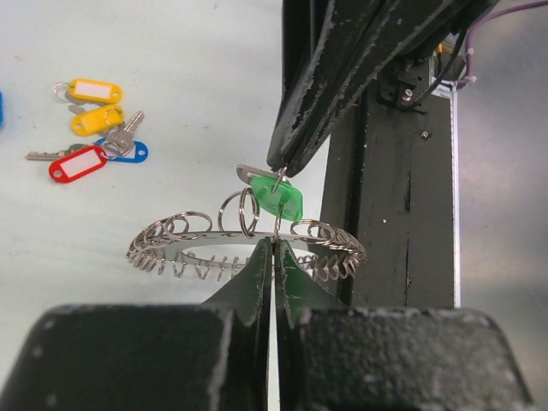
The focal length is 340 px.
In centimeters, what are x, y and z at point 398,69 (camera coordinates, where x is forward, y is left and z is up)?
(42.6, -15.6, 17.7)

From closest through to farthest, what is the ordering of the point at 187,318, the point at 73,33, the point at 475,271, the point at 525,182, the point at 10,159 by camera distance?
the point at 187,318
the point at 10,159
the point at 73,33
the point at 475,271
the point at 525,182

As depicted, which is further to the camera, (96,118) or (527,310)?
(527,310)

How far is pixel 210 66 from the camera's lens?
0.371 metres

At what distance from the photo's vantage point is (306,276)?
10.1cm

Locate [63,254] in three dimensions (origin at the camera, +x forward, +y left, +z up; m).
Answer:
(0.279, 0.179, -0.039)

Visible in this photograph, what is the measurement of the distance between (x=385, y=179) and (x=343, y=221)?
0.074 m

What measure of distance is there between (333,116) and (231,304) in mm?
65

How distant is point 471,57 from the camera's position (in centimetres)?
47.6

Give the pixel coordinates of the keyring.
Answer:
[244,244]

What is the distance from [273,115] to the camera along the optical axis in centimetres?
37.3

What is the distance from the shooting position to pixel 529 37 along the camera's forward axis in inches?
21.18

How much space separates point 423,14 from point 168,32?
0.352 m

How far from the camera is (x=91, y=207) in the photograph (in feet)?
0.969

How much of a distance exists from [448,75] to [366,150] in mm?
189

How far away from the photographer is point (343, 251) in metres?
0.183

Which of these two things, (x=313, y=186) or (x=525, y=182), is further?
(x=525, y=182)

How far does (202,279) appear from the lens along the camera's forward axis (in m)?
0.298

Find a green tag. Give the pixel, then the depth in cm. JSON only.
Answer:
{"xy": [279, 197], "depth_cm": 14.5}
